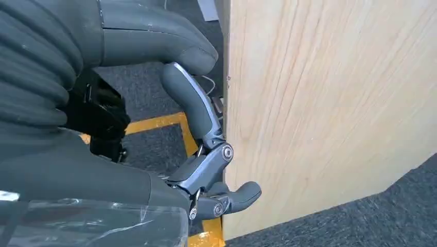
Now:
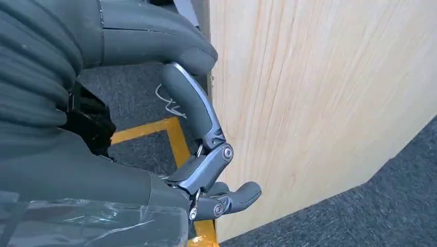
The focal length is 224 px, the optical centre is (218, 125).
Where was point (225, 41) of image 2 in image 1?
[245, 40]
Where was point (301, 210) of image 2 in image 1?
[311, 214]
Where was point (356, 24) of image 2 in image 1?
[388, 26]
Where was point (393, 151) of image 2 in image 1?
[416, 162]
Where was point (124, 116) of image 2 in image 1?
[140, 107]
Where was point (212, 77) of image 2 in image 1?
[228, 78]
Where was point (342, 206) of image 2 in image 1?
[355, 214]
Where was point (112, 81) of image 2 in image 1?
[130, 72]
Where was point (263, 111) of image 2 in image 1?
[279, 114]
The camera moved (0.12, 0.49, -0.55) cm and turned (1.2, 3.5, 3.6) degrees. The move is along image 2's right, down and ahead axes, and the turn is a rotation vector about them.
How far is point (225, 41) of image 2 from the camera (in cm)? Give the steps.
Match in image 1: (245, 40)
Lens distortion: small
Corrected for the turn = (245, 40) rotated by (-1.2, -3.5, -3.6) degrees = (226, 45)
Parallax in y = 45 - 41 = 4 px, too small to triangulate
Depth ≈ 20.8 cm
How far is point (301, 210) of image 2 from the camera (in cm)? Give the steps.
Match in image 1: (311, 214)
Lens distortion: small
Corrected for the turn = (311, 214) rotated by (-1.2, -3.5, -3.6) degrees = (301, 212)
Parallax in y = 212 - 210 = 2 px, too small to triangulate
Depth ≈ 73.9 cm
